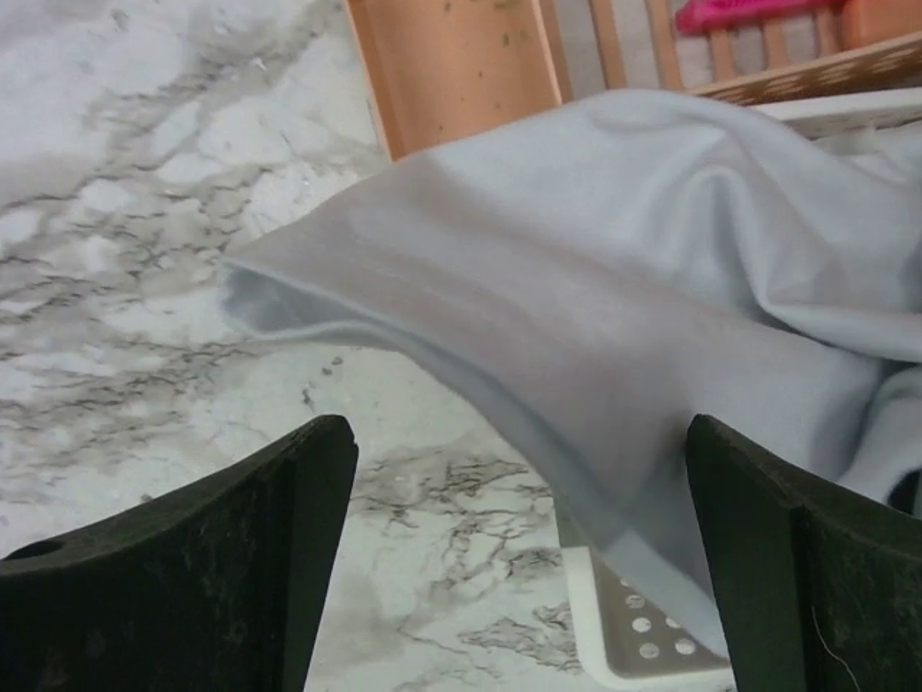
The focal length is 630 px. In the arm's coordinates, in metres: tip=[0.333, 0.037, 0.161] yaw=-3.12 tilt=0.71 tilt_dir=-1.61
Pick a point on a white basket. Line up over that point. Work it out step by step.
White basket: at (826, 116)
Going straight down, the gripper lands at: (517, 429)
Error right in the image ≈ 0.102 m
Error up in the image ≈ 0.084 m
Image right, in the arm's axes = (cos(yaw), sin(yaw)) = (cos(-3.12), sin(-3.12)) = (-1.000, -0.022)
Image up, in the arm's axes = (-sin(yaw), cos(yaw)) = (0.022, -1.000)
Move = error right × image right + error up × image up = 0.102 × (-1.000, -0.022) + 0.084 × (0.022, -1.000) = (-0.100, -0.086) m
Target = tip + move = (0.333, 0.037) + (-0.100, -0.086) = (0.233, -0.049) m
Distance to move = √((-0.100)² + (-0.086)²) = 0.132 m
Lined up before the move (within 0.02 m)? 0.132 ≥ 0.02, so no
